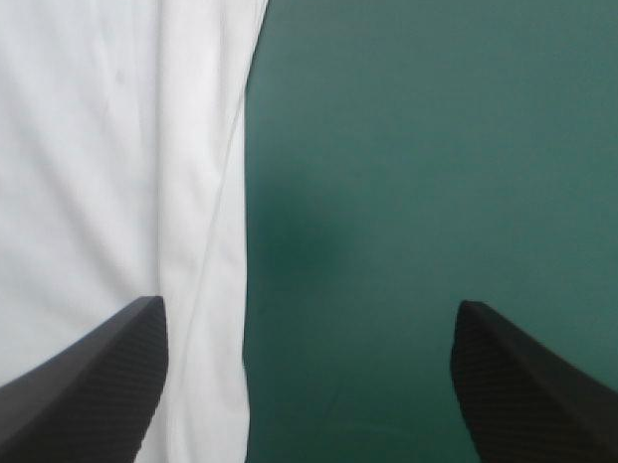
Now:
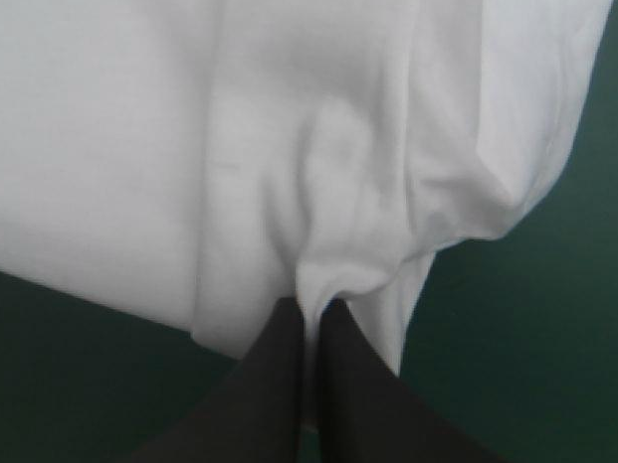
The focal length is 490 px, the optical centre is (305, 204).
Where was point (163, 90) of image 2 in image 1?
[110, 127]
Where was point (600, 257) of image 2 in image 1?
[391, 230]
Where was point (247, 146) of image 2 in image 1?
[171, 159]
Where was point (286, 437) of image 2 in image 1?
on the gripper
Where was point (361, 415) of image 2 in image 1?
on the gripper
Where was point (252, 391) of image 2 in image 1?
on the gripper
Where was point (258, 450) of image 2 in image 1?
on the gripper
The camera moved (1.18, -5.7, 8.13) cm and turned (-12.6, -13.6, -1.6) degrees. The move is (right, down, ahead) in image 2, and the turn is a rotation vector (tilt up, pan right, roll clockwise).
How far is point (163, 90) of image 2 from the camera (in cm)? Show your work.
Same point in image 1: (110, 127)
Lens distortion: small
Corrected for the turn = (110, 127) rotated by (12.6, 13.6, 1.6) degrees = (232, 15)
Shift in y = 15 - 90 = -75 px
Pixels from centre = 15 - 204 = -189 px
Depth = (focal length · move down - pixels from centre · move ahead) / shift = (490 · (-5.7) - (-189) · 8.13) / (-75) = (-2793 - (-1536.57)) / (-75) = -1256.43 / (-75) = 16.8 cm
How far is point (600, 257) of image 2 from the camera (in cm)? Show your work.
Same point in image 1: (391, 230)
Lens distortion: small
Corrected for the turn = (391, 230) rotated by (12.6, 13.6, 1.6) degrees = (522, 123)
Shift in y = 123 - 257 = -134 px
Pixels from centre = 123 - 204 = -81 px
Depth = (focal length · move down - pixels from centre · move ahead) / shift = (490 · (-5.7) - (-81) · 8.13) / (-134) = (-2793 - (-658.53)) / (-134) = -2134.47 / (-134) = 15.9 cm
